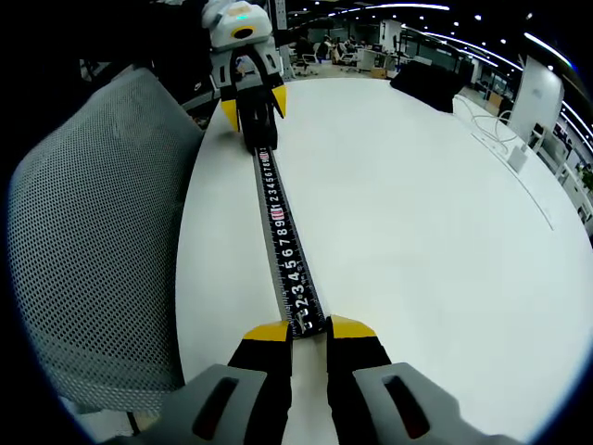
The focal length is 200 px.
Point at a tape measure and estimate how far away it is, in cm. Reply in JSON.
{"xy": [293, 280], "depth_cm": 13.8}
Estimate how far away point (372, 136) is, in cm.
26.8
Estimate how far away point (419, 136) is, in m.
0.274
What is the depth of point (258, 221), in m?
0.184
